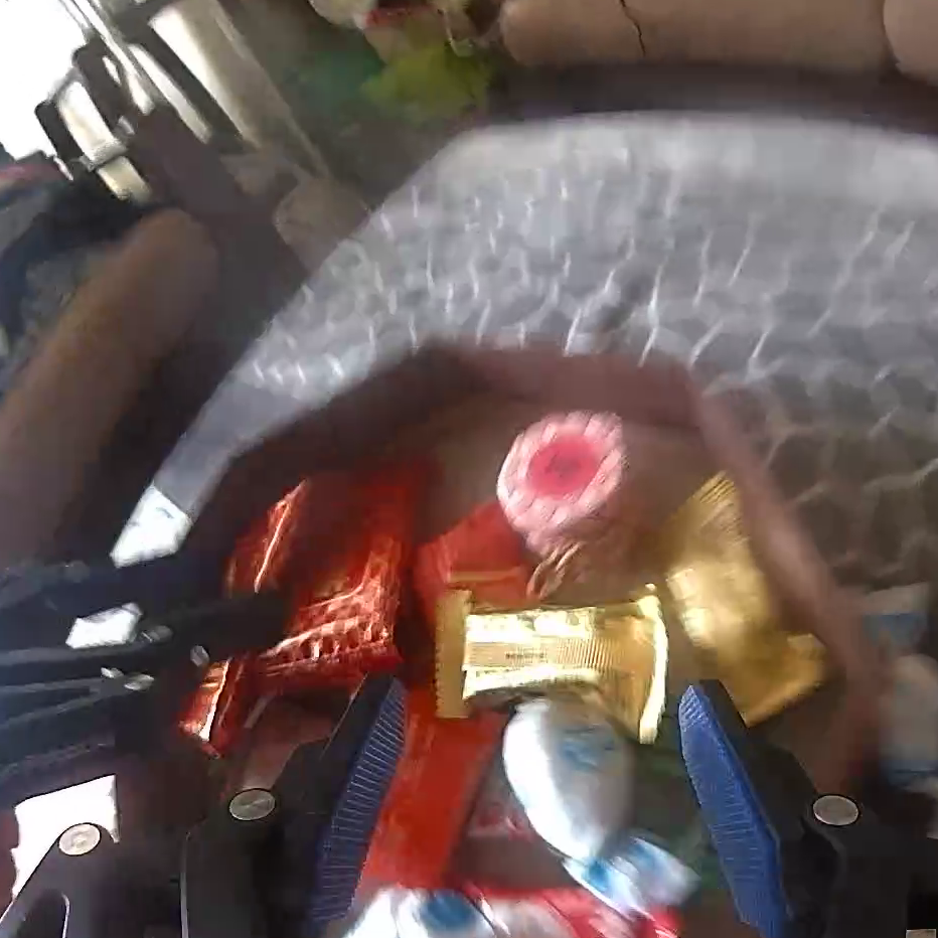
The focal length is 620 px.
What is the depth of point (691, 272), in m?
0.299
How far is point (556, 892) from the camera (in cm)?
15.7
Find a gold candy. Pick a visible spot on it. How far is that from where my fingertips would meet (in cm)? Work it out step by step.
Where the fingertips would meet: at (547, 697), depth ≈ 12.9 cm
Gold candy: at (766, 668), depth ≈ 16.6 cm
Ahead = object depth - fingertip depth = 16.6 - 12.9 = 3.7 cm
Right of the fingertips ≈ 6.3 cm
Down from the fingertips ≈ 0.4 cm
Distance = √(ahead² + right² + down²) = √(3.7² + 6.3² + 0.4²) = 7.3 cm
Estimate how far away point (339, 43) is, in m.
1.198
